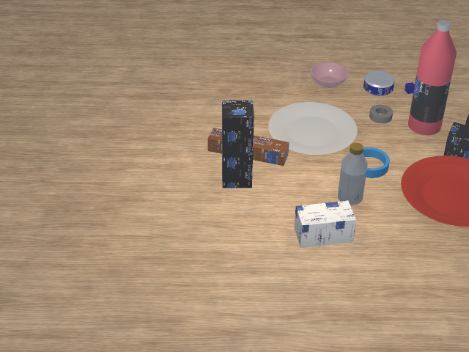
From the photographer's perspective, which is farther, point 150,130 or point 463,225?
point 150,130

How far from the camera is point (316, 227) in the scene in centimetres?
184.9

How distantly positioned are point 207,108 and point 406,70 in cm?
61.6

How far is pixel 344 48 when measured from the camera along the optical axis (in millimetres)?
2548

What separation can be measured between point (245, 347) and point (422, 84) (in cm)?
87.0

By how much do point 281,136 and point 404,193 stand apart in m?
0.373

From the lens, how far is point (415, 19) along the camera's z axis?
8.831 feet

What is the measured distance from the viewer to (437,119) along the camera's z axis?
218.5 cm

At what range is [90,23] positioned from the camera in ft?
8.702

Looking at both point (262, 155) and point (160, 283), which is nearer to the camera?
point (160, 283)

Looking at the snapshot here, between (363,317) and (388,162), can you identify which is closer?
(363,317)

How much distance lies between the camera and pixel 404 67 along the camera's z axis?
2468mm

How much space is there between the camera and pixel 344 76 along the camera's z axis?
2.393 meters

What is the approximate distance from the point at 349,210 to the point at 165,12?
3.739ft

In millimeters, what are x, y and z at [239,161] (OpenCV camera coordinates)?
(13, -34, 1987)

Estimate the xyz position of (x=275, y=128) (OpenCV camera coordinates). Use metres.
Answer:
(0.107, -0.125, 2.207)

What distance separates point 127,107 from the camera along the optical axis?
229.8 centimetres
